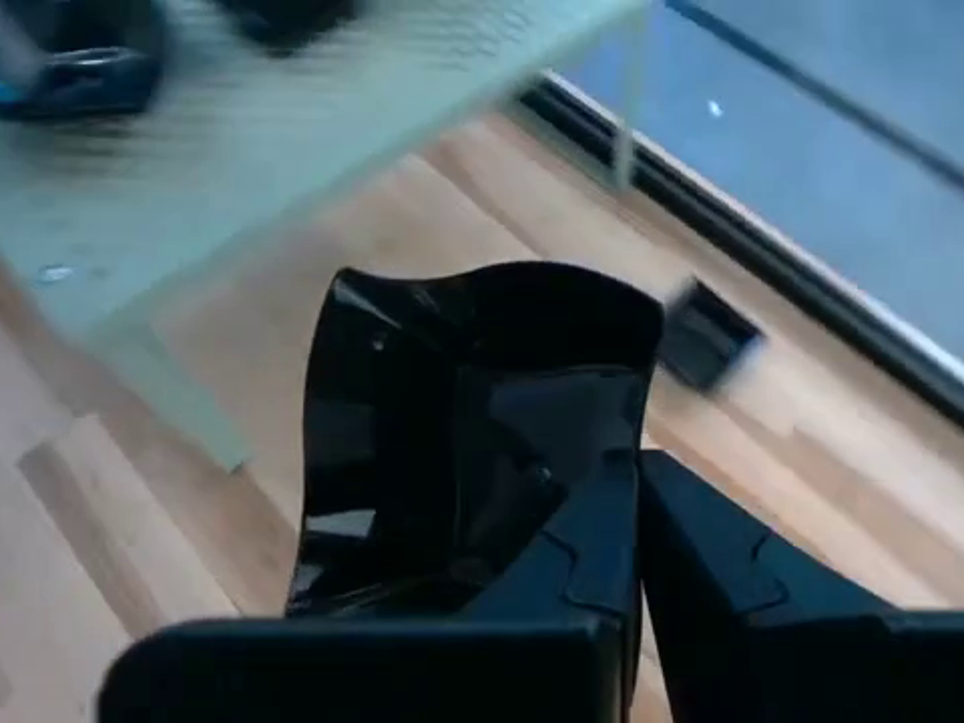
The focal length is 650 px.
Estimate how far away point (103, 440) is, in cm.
36.6
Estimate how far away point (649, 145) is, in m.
0.47
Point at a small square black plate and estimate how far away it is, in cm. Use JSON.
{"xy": [709, 338], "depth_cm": 41.3}
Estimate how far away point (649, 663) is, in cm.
32.7
